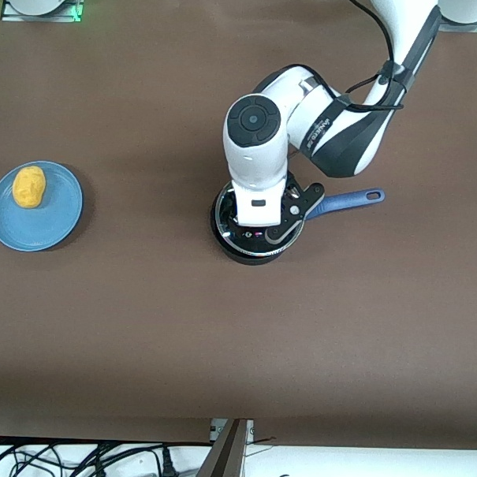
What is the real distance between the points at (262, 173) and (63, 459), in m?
0.678
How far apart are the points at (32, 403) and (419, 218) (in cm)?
85.5
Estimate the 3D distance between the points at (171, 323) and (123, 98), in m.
0.523
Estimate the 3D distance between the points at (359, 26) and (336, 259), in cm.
57.8
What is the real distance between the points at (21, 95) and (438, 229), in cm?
98.0
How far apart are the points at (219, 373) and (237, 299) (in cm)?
14.6
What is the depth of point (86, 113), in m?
1.176
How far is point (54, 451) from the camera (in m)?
0.956
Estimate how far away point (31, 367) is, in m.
0.997
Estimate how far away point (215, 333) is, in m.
1.017
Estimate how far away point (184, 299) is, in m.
1.040
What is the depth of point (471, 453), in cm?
95.3
